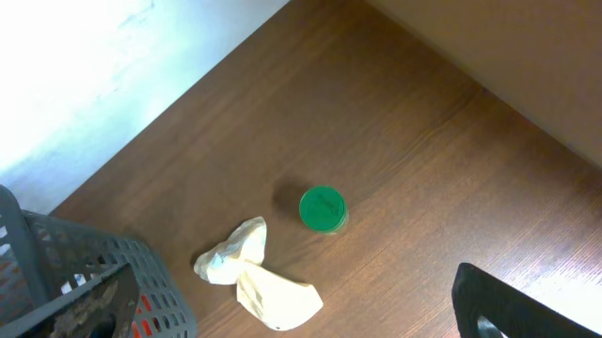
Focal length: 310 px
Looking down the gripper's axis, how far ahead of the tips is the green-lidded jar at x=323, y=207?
Around 30 centimetres to go.
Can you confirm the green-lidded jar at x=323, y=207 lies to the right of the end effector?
yes
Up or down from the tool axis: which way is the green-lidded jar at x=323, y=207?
The gripper should go down.
